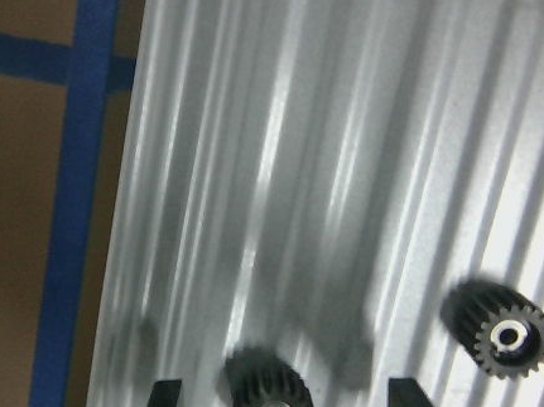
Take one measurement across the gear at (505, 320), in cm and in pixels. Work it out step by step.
Real span: about 2.0 cm
Edges: (471, 355), (526, 300)
Span in pixels = sqrt((526 - 471)^2 + (355 - 300)^2) = 78 px
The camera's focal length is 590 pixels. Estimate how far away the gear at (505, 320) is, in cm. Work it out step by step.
Distance = focal length * real span / span in pixels = 590 * 2.0 / 78 = 15.1 cm
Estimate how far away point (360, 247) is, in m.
0.155
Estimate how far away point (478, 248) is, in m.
0.156
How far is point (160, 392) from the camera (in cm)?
14.7
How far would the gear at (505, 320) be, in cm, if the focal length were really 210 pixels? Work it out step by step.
Distance = focal length * real span / span in pixels = 210 * 2.0 / 78 = 5.4 cm
